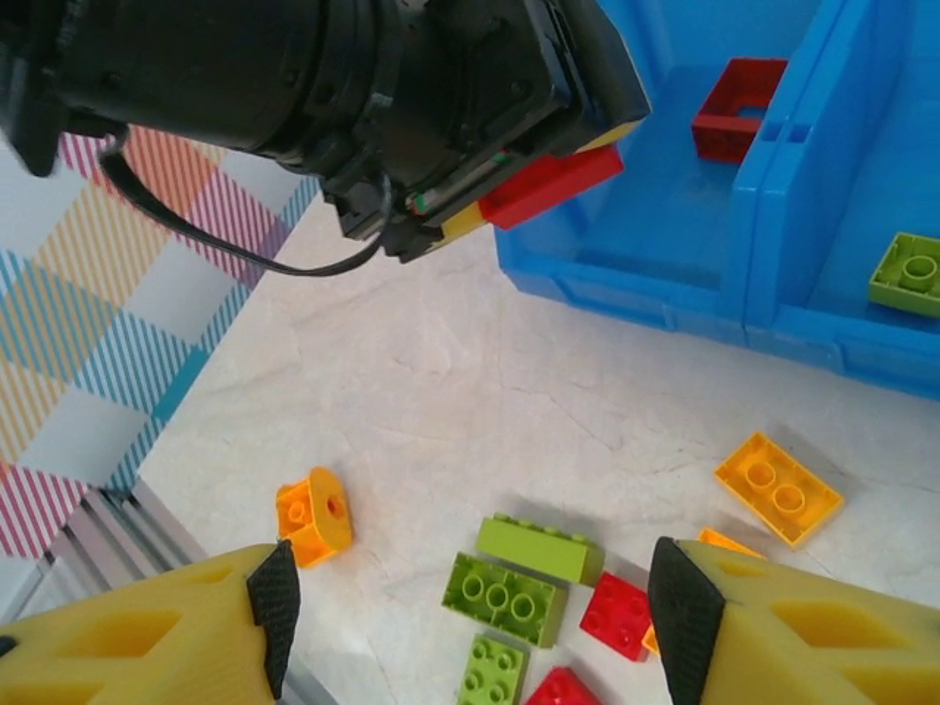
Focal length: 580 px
How far off is the lime green brick near (905, 282) from the hand's fingertips?
About 29.3 centimetres
How far ahead of your fingertips is the orange lego near (315, 522), counting only the way the gripper faces?
About 21.9 centimetres
If I wanted my jaws lined up with the orange lego near (315, 522), how far would I slide sideways?
Left 9.9 centimetres
